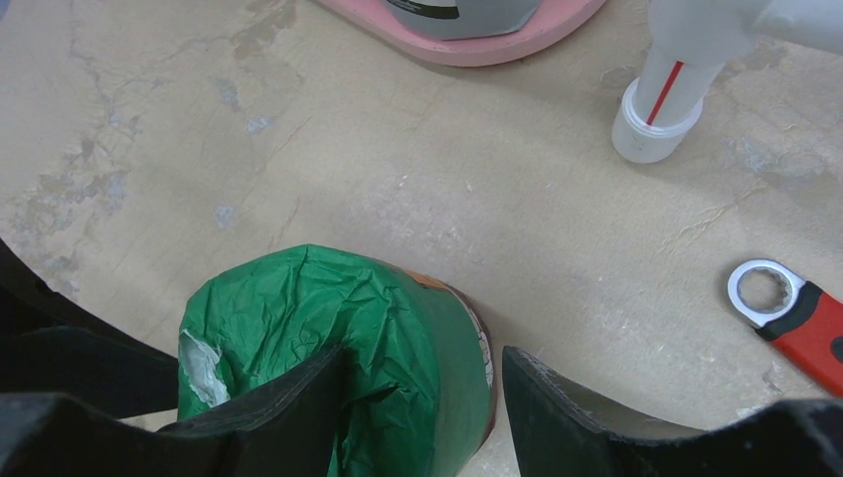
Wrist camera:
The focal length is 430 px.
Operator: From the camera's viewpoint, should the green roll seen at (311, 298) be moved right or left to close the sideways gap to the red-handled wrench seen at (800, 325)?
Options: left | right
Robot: right
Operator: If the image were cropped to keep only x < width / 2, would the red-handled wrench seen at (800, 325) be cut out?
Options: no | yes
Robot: yes
